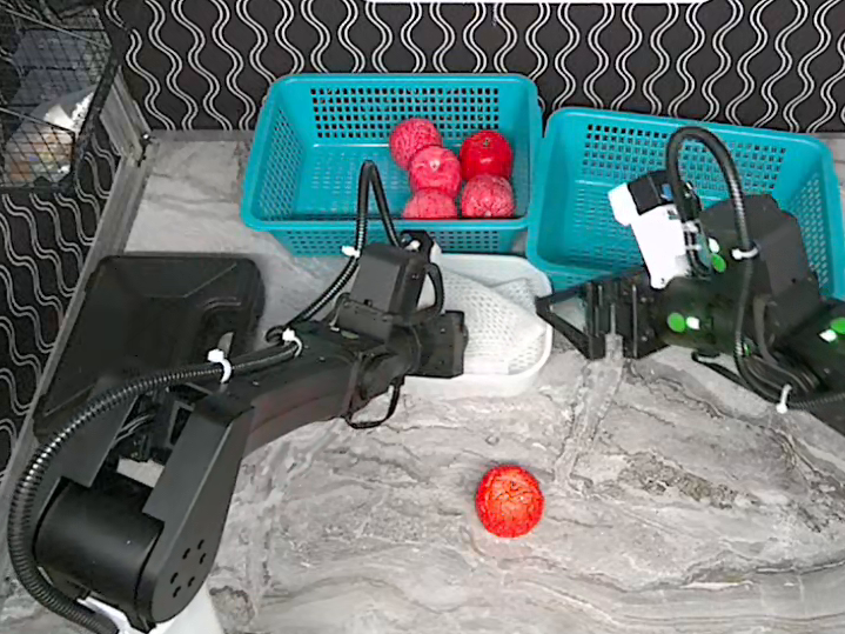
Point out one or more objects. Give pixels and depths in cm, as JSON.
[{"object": "netted apple", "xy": [410, 138], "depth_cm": 113.7}]
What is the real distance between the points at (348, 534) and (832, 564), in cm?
48.1
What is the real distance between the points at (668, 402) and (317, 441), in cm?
38.6
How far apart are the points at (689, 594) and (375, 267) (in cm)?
44.1
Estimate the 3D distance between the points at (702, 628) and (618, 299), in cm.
36.4
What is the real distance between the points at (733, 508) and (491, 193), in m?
0.45
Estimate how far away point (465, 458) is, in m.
0.94
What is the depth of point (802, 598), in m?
0.85
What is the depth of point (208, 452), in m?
0.49
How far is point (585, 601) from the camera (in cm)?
84.4
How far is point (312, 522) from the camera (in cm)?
89.4
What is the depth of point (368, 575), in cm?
85.9
